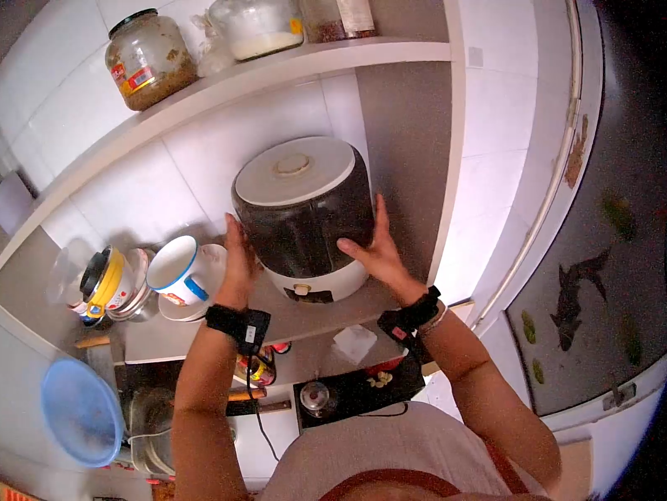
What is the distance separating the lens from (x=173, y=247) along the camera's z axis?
0.458 metres

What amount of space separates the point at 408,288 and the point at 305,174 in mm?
224

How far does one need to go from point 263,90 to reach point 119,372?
77.7 centimetres

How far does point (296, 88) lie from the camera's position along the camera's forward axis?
0.408 m

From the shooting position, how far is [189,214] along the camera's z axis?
0.535 meters

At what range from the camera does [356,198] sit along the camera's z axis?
39.0 centimetres

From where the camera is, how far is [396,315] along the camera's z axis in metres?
0.389

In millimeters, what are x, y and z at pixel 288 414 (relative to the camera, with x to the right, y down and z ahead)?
(-120, 494, 647)

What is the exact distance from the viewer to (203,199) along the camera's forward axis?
0.523m

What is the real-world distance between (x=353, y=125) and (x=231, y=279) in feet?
1.228

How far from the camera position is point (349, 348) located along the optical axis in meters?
0.693

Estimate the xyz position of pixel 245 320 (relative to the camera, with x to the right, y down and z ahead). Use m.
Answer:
(-0.122, 0.099, 0.337)

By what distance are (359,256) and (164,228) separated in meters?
0.495

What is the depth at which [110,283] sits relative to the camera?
0.383 m

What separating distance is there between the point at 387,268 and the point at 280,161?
236 millimetres

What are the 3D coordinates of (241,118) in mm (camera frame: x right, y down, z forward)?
(-172, -263, 433)

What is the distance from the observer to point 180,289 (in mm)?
428
